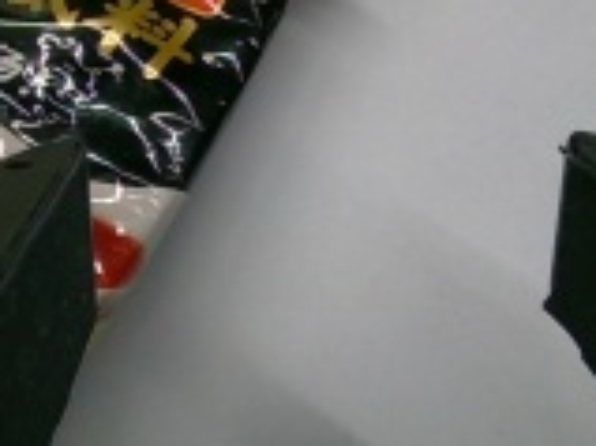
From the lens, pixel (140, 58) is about 13.3 cm away.
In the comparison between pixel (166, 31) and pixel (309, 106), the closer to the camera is pixel (166, 31).
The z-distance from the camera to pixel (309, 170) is 16.3 cm.
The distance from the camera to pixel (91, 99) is 12.7 cm.
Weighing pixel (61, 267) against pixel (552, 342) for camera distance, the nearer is pixel (61, 267).
